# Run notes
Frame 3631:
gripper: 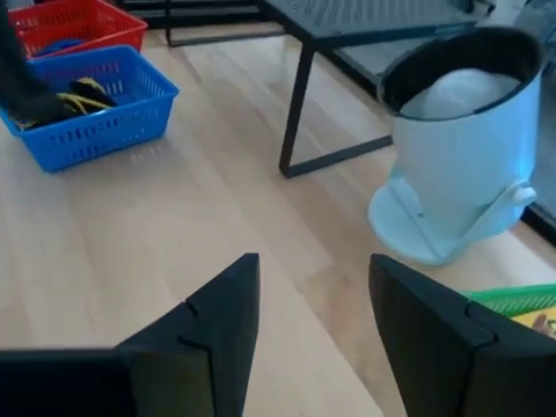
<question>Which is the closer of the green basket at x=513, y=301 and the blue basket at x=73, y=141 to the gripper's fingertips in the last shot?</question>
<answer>The green basket</answer>
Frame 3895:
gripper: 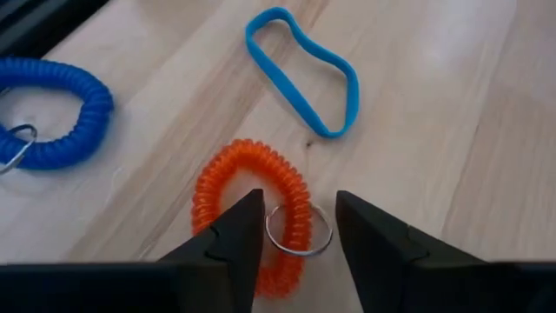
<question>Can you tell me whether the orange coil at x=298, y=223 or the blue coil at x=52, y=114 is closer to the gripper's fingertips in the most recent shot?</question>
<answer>The orange coil</answer>
